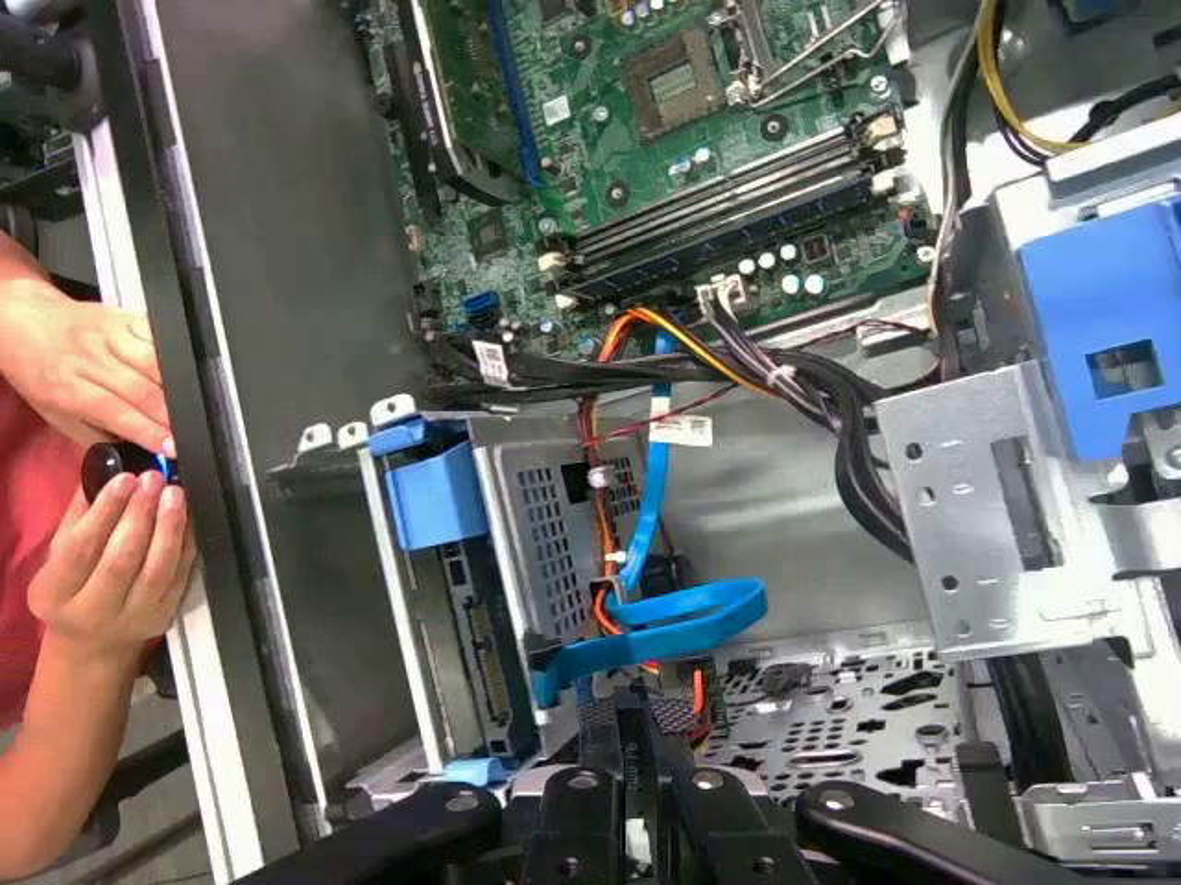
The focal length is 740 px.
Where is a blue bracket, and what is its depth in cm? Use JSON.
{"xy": [1104, 277], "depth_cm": 13.4}
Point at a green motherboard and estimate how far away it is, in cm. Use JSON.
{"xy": [624, 129], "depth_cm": 33.5}
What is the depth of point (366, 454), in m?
0.231
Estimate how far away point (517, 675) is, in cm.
22.8
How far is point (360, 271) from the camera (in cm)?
35.6
